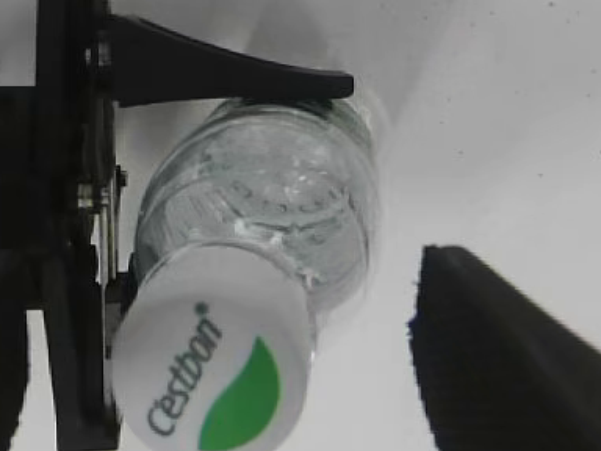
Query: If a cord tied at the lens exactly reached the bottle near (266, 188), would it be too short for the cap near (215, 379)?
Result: no
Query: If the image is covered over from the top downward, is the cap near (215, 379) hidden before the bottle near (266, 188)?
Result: no
